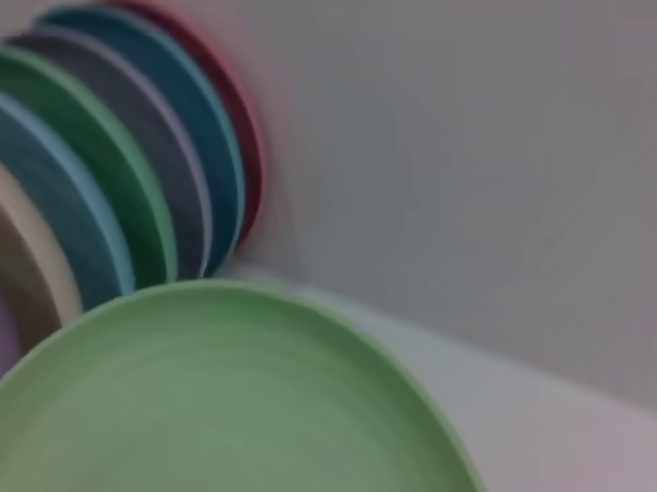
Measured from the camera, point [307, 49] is 0.42 metres away.
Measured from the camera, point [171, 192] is 0.40 metres away.
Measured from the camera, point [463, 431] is 0.42 metres away.
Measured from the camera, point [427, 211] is 0.45 metres away.
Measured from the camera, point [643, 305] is 0.41 metres away.
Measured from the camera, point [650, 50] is 0.34 metres away.
